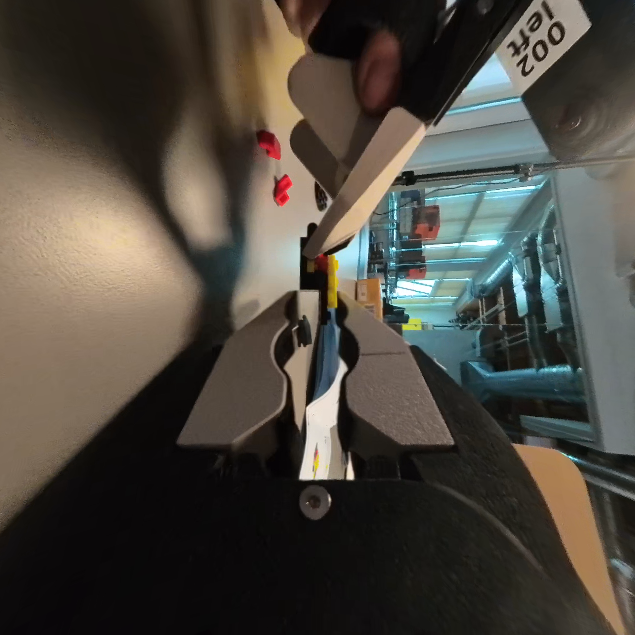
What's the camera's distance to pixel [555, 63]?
0.131m.

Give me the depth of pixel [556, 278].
3.187m.

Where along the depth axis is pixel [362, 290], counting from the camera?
0.510m.

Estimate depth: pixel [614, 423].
2.137m.

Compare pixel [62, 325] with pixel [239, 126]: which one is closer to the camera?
Pixel [62, 325].

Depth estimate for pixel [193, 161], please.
0.100m.

